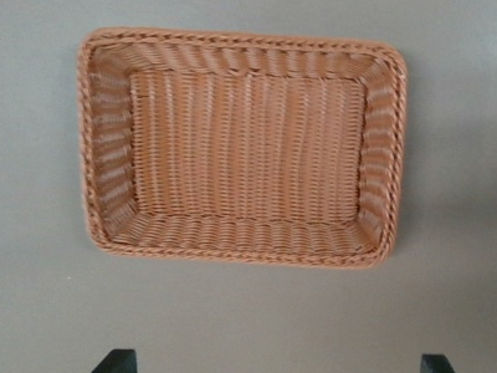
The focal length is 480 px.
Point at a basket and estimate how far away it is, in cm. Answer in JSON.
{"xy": [235, 146], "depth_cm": 57.3}
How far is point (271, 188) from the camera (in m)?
0.584
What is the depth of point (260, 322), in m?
0.622
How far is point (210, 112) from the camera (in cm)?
56.5
